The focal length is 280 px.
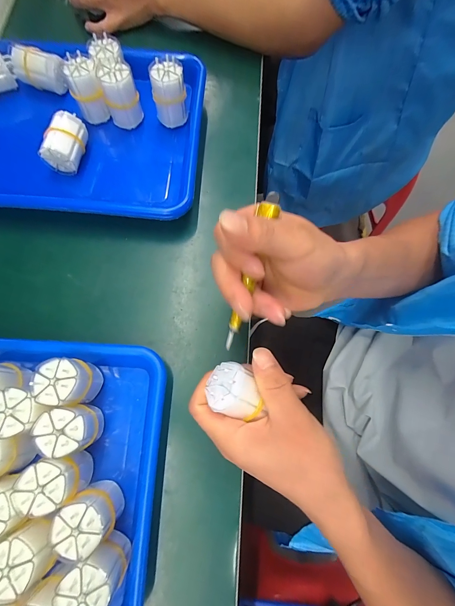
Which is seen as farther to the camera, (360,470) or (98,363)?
(360,470)

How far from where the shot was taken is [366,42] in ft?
1.552

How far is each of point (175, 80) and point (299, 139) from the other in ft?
1.213

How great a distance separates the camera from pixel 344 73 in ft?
1.695

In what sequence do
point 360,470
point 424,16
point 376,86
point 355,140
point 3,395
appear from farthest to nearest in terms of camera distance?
point 355,140
point 376,86
point 424,16
point 360,470
point 3,395

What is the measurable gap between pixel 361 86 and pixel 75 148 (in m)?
0.500

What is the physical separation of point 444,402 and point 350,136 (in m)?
0.528

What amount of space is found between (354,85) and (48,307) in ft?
2.030

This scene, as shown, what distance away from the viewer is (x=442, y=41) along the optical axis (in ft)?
1.505

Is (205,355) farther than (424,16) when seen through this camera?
No

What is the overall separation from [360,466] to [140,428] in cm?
29.4

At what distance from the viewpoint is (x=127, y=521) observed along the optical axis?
242 millimetres

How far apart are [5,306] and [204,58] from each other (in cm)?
45.2

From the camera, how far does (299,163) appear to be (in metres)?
0.652

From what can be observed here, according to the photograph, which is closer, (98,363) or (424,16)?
(98,363)

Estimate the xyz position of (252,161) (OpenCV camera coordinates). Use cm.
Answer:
(3.3, -18.7, 38.6)

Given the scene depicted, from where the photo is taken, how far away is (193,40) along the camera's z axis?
1.491ft

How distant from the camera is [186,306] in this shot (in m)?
0.314

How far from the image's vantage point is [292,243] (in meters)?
0.192

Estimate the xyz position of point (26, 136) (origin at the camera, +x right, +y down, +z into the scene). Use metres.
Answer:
(-0.302, -0.247, 0.428)

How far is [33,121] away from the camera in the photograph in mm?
421

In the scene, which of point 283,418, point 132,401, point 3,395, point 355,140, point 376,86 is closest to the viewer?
point 283,418

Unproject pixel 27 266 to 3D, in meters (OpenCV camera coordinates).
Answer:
(-0.234, -0.040, 0.323)
